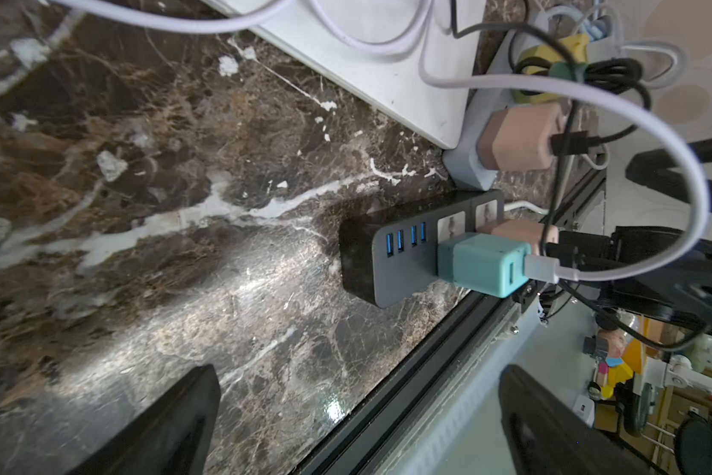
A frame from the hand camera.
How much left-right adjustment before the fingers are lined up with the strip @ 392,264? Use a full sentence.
Centering the tool tip on the strip @ 392,264 calls for a sideways translation of 2.3 cm to the right.
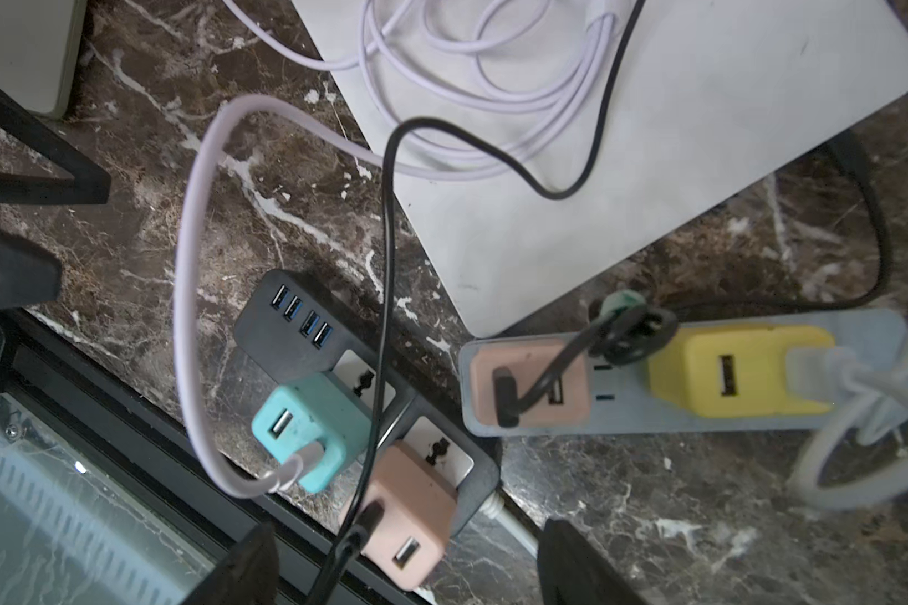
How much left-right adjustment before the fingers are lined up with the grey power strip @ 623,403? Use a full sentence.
Centering the tool tip on the grey power strip @ 623,403 calls for a sideways translation of 9.4 cm to the right.
